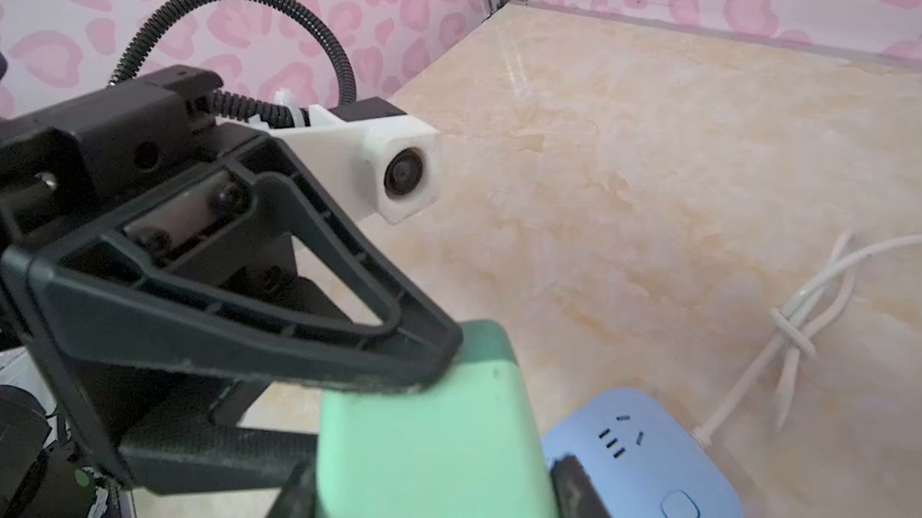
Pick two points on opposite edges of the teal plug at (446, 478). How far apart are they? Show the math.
Real span ≈ 3.8 cm
Opposite edges: (316, 510), (543, 455)
Span in the image = √((543 - 316)² + (510 - 455)²) = 234 px
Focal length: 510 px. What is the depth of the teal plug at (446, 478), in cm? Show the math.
Distance = focal length · real span / span in the image = 510 · 3.8 / 234 = 8.3 cm
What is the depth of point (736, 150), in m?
0.444
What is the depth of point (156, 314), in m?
0.097
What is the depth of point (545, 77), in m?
0.625
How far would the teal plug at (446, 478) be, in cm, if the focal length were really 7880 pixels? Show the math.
Distance = focal length · real span / span in the image = 7880 · 3.8 / 234 = 128.0 cm
